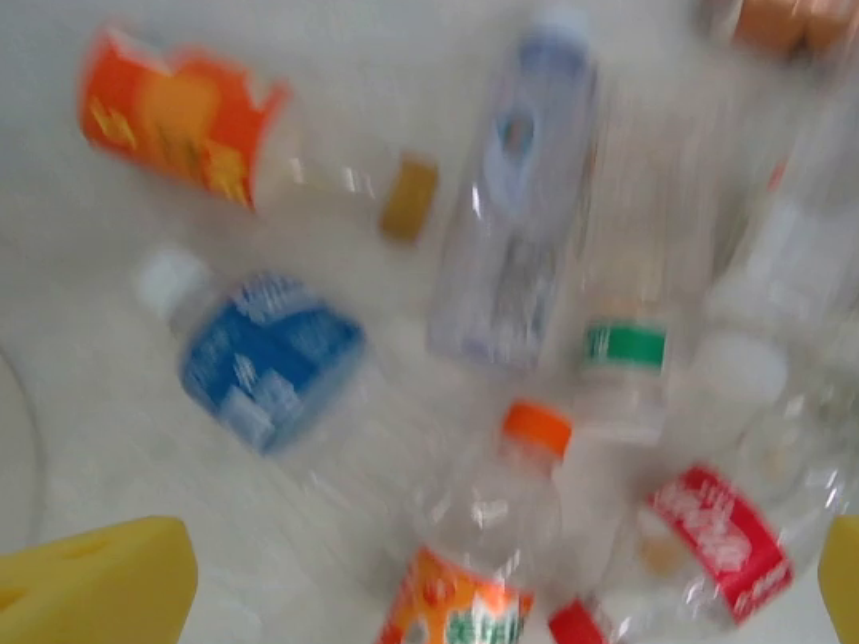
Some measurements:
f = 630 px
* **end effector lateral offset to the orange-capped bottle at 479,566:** Left 0.9 cm.
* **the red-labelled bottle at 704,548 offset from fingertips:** Right 7.9 cm, down 11.7 cm, forward 11.0 cm.
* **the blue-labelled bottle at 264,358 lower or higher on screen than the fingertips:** Higher.
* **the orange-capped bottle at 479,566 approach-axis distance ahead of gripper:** 10.2 cm.
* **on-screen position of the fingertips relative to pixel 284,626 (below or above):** Above.
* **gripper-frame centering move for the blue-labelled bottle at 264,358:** Left 9.0 cm, down 4.7 cm.
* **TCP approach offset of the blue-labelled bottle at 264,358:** 13.7 cm.
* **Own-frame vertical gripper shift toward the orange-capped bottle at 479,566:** Down.
